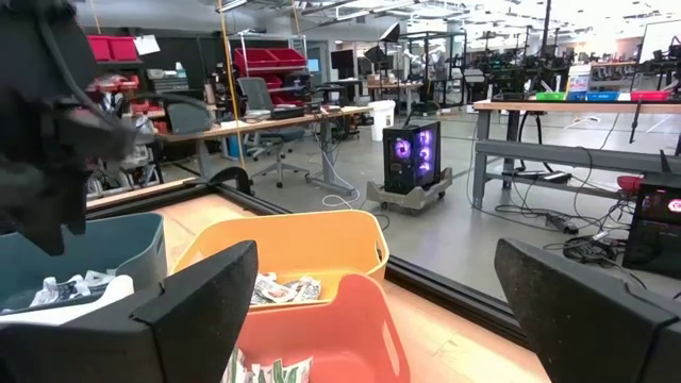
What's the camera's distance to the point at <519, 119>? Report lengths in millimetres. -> 2088 mm
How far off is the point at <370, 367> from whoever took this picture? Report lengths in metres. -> 0.296 m
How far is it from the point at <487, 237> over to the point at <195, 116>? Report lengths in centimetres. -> 182.8 cm
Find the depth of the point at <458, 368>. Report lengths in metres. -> 0.291 m
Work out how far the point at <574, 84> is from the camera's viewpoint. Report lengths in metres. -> 1.488 m
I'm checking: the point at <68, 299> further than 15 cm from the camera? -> yes
